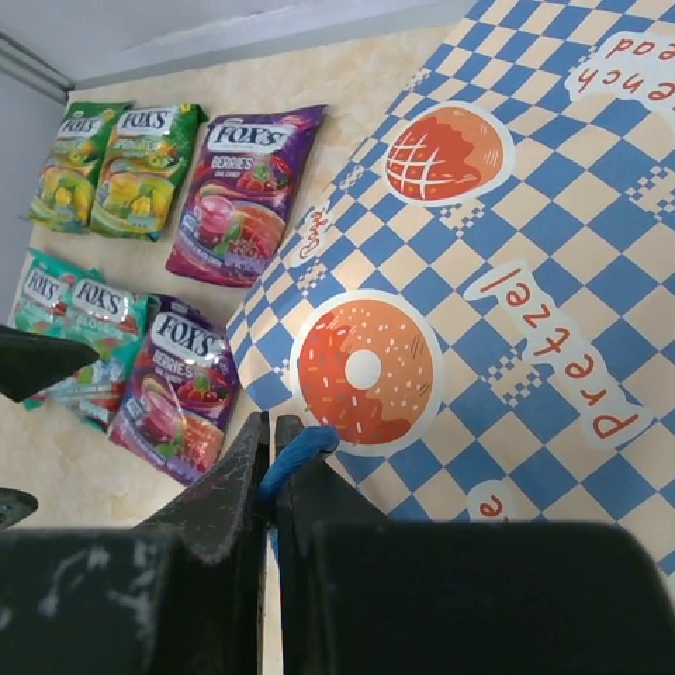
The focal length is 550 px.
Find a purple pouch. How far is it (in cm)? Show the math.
Pixel: (252, 161)
Endpoints: (211, 282), (268, 114)
Apparent size = √((268 − 211)² + (282 − 114)²) = 177 px
True size ≈ 15.6 cm
Distance from the camera = focal length × true size / apparent size = 550 × 15.6 / 177 = 48.5 cm
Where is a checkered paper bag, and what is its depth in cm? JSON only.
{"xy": [505, 301], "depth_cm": 15.2}
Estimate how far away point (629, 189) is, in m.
0.15
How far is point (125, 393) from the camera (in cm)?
52.8
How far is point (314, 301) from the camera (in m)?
0.19
